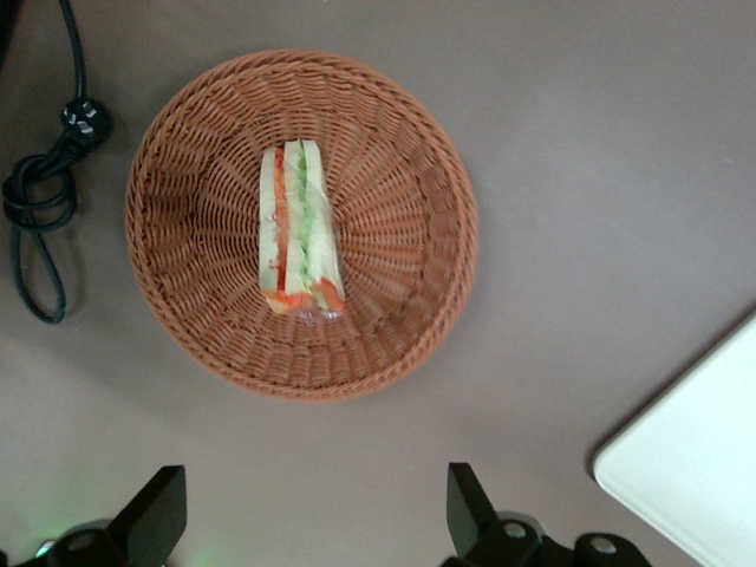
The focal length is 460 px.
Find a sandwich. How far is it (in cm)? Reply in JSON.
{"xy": [299, 230], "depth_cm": 34.4}
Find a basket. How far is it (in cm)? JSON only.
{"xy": [177, 272], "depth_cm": 39.6}
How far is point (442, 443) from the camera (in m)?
0.48
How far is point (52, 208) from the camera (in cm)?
41.5
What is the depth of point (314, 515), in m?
0.51
